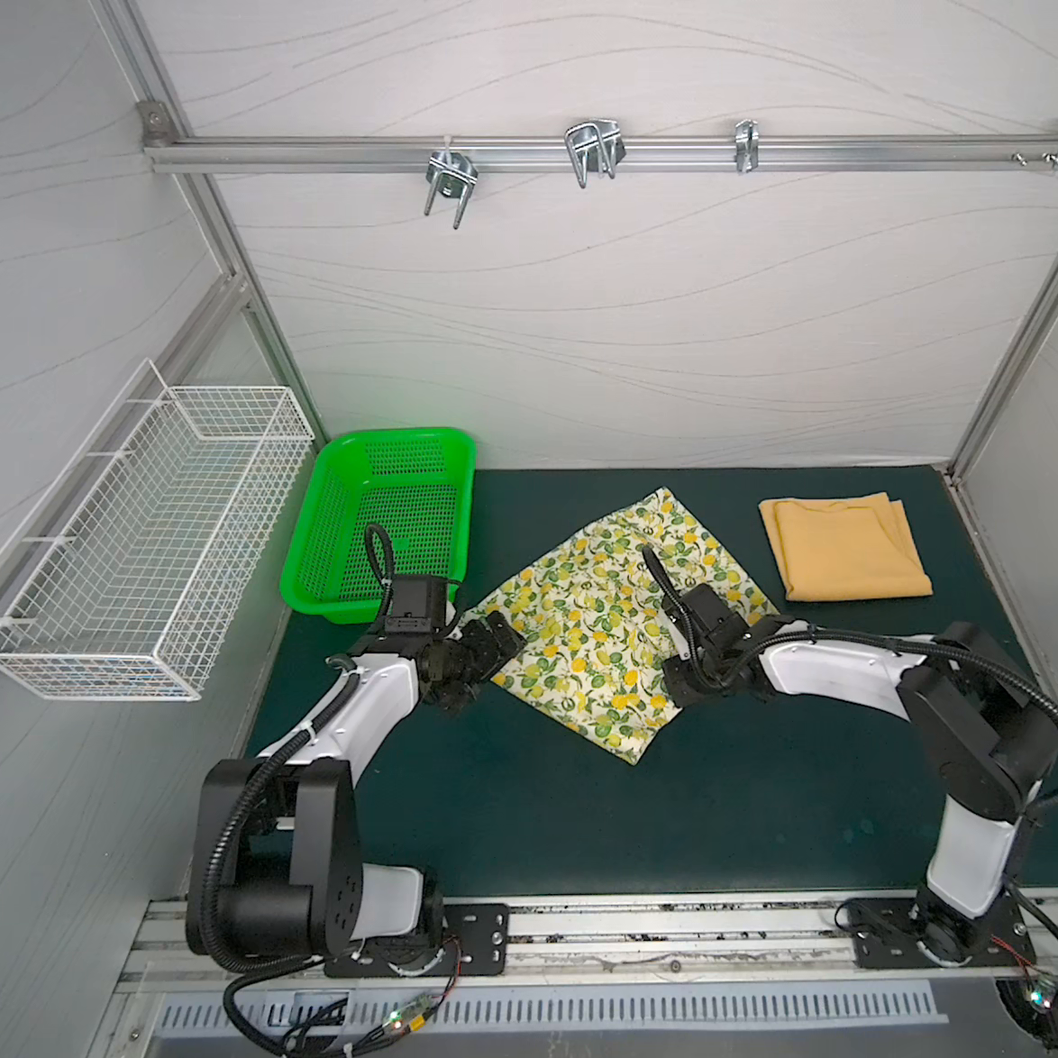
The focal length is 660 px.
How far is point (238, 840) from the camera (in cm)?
42.6
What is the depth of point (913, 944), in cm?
74.8
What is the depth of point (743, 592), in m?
1.063
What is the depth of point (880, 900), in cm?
77.8
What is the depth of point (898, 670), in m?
0.542
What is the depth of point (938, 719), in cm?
49.4
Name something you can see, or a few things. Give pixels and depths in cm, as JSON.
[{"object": "white wire basket", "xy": [119, 580], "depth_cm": 69.0}]
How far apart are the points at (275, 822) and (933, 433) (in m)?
1.179
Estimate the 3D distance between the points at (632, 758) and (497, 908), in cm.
23.8
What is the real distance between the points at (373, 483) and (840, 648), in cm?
90.3
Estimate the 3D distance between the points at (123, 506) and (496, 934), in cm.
62.3
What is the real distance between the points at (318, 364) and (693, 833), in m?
0.915
